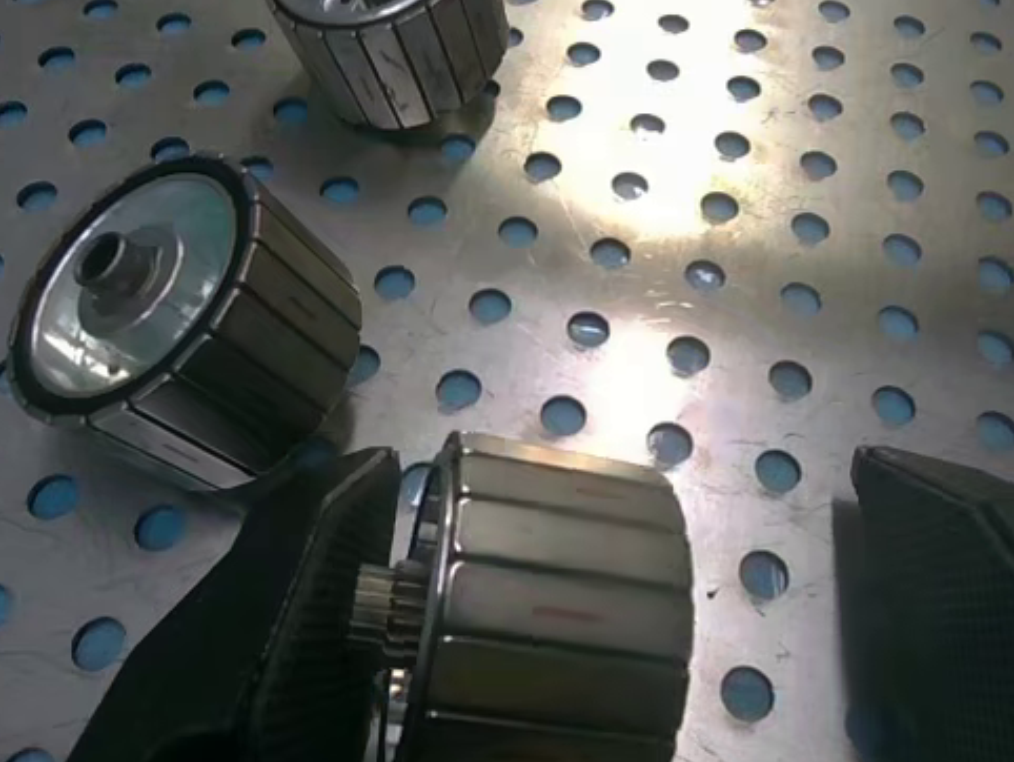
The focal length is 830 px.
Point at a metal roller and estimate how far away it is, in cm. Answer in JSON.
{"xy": [186, 327], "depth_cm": 9.0}
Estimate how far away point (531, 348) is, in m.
0.121
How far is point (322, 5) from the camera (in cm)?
13.0
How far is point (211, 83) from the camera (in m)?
0.149
